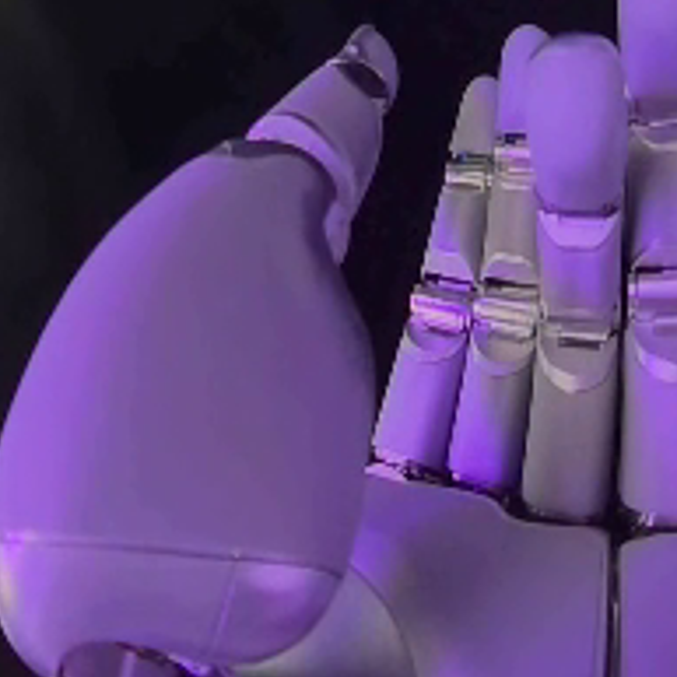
Pixel (110, 99) lies at roughly 63.9 cm from the camera.
Relative to the camera, pixel (152, 22) sits at a depth of 62.1 cm.
Measured from the camera, the farther of pixel (1, 664) and pixel (152, 131) is pixel (1, 664).
From the camera's viewpoint, the closer of pixel (373, 257) and pixel (57, 149) is pixel (373, 257).
Going straight from pixel (57, 149) to pixel (373, 257) covers 52.6 cm.
In camera coordinates, pixel (138, 68) has a depth of 62.7 cm.
The direct distance between pixel (1, 664) and pixel (152, 131) works out to 85.5 cm.
The Euclidean distance from pixel (138, 68) to pixel (110, 99) measures 6.0 cm.
